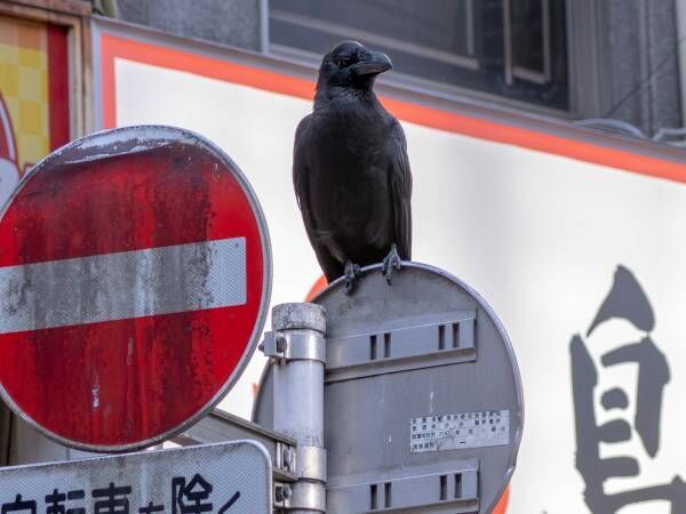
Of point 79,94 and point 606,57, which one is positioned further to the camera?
point 606,57

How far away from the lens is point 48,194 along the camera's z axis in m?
5.34

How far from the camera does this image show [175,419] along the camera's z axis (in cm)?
490

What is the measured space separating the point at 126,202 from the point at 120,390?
356 mm

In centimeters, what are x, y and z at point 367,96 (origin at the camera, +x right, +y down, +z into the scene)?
(7, -46, 980)

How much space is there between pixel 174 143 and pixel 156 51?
7.84 metres

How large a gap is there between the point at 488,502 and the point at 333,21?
10799 millimetres

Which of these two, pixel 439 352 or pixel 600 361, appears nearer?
pixel 439 352

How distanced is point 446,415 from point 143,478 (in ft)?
3.27

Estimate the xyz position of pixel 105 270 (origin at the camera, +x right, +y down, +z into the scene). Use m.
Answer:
(-0.35, 0.02, 5.16)

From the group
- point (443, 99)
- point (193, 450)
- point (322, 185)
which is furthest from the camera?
point (443, 99)

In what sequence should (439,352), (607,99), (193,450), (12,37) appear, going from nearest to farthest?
(193,450) → (439,352) → (12,37) → (607,99)

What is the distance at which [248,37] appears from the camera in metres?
14.9

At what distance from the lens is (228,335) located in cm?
496

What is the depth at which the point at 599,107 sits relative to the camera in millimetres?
17844

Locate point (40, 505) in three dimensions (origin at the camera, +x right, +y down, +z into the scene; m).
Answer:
(-0.43, 0.35, 4.92)

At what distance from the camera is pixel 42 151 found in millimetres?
12508

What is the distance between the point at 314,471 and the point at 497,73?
11911 millimetres

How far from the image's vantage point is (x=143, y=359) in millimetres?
4988

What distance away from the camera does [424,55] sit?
16.9m

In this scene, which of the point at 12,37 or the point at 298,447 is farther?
the point at 12,37

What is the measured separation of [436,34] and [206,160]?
11928mm

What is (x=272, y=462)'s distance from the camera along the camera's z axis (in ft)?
17.8
